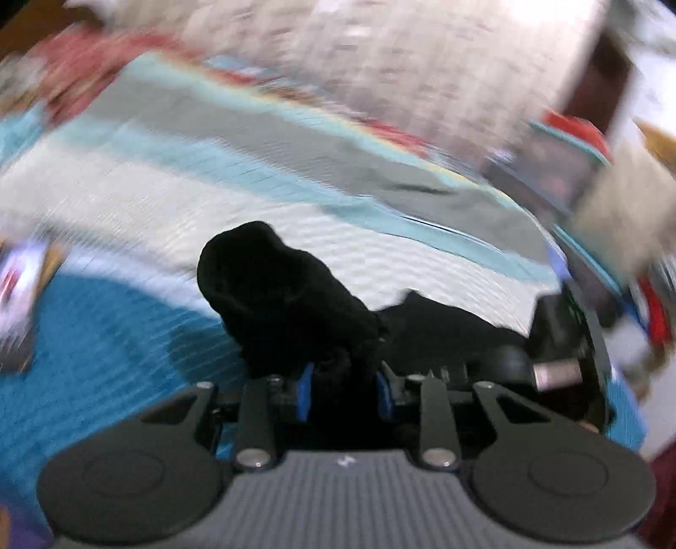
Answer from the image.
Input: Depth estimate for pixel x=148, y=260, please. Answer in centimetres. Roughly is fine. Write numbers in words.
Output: Twenty-eight centimetres
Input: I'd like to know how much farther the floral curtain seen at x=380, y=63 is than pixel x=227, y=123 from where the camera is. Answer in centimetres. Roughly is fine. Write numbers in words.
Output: Fifty-one centimetres
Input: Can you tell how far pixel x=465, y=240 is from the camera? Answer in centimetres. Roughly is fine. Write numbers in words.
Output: Seventy-one centimetres
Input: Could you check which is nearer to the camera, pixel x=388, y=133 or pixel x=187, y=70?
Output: Pixel x=187, y=70
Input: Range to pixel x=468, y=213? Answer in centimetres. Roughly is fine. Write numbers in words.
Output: Seventy-six centimetres
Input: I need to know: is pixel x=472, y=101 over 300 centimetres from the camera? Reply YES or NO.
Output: NO
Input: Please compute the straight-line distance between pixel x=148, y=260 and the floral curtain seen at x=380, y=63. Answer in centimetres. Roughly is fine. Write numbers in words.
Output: One hundred thirty centimetres
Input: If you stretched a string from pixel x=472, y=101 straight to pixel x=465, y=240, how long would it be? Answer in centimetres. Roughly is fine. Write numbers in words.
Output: Ninety-nine centimetres
